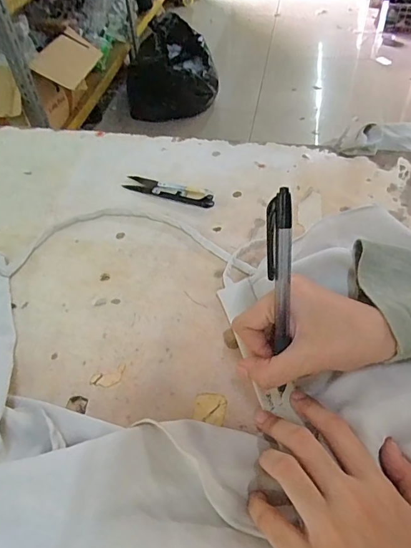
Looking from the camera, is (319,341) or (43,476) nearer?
(43,476)

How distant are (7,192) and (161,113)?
5.587ft

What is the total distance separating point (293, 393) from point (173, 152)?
321mm

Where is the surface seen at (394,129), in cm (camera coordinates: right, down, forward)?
(30.3, -23.0, 66.2)

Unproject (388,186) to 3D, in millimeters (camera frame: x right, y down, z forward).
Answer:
(193, -92, 429)

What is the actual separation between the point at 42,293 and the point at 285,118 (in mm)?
1963

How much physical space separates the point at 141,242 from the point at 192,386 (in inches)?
6.22

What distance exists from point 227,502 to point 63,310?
20.6 cm

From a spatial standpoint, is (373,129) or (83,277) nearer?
(83,277)

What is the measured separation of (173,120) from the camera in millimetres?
2021

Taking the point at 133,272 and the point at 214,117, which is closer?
the point at 133,272

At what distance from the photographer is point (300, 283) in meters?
0.27

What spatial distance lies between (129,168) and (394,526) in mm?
413

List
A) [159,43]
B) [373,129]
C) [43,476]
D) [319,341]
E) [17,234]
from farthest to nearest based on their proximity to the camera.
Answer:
[159,43], [373,129], [17,234], [319,341], [43,476]

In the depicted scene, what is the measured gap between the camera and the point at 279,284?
255 millimetres

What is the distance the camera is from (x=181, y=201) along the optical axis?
428 mm

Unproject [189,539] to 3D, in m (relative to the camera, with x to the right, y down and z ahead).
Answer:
(-0.009, 0.147, 0.214)

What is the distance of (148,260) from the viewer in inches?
14.99

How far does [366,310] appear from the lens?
0.889 ft

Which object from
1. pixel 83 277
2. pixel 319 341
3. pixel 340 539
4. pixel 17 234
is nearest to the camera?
pixel 340 539

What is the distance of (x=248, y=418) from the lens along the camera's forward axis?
27.7 cm

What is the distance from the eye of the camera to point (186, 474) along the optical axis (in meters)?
0.24

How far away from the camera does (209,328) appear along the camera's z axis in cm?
32.9
